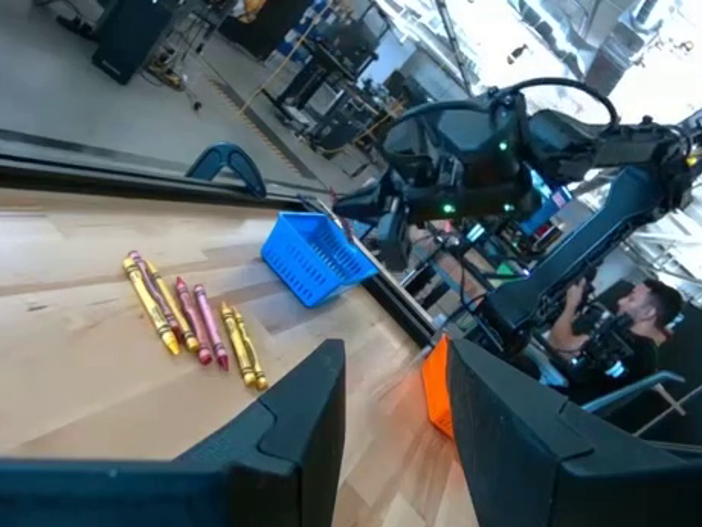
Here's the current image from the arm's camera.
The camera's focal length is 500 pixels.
Which side edge, left or right, would the red crayon @ <193, 315> leave the frame through if it took the shortest horizontal path out? left
Of right or left, which half of the picture contains the red crayon @ <193, 315>? left
